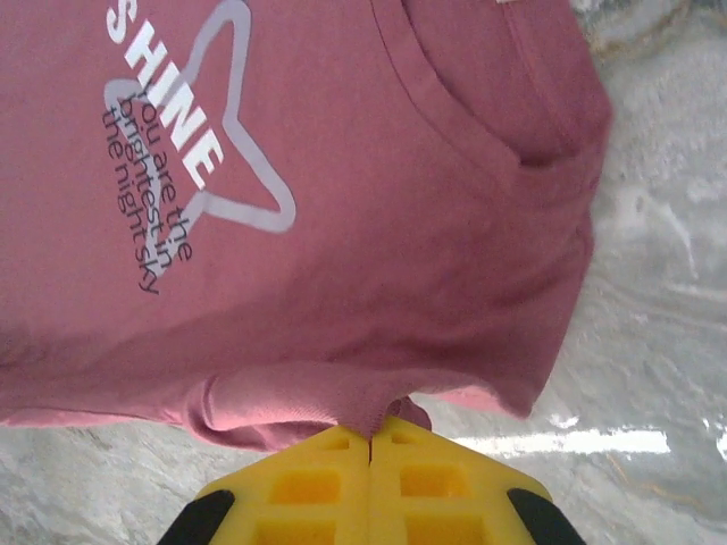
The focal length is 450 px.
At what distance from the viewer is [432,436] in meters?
0.08

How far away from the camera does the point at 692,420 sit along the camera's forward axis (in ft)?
0.58

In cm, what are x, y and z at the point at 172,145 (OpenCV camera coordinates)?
(-12.5, -8.2, 28.5)

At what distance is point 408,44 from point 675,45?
10.5cm

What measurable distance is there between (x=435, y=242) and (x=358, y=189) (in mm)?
48

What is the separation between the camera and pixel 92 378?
1.099 feet

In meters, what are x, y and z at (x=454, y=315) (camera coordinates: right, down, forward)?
(0.042, 0.019, 0.205)

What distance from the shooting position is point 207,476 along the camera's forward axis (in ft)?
1.04

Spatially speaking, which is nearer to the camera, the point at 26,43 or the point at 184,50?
the point at 184,50

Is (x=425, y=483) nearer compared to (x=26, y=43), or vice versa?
(x=425, y=483)

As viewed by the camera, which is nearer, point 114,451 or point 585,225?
point 585,225

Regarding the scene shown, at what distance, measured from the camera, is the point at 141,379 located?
12.23 inches

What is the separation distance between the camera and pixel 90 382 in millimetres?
334

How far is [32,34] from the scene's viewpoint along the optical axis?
34.3cm

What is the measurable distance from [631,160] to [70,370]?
0.41 m

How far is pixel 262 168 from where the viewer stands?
0.25 m

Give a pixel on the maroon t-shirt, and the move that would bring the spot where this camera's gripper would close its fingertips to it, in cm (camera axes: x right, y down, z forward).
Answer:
(342,285), offset (-1.3, -2.9, 14.0)

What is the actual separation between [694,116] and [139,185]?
0.31 meters
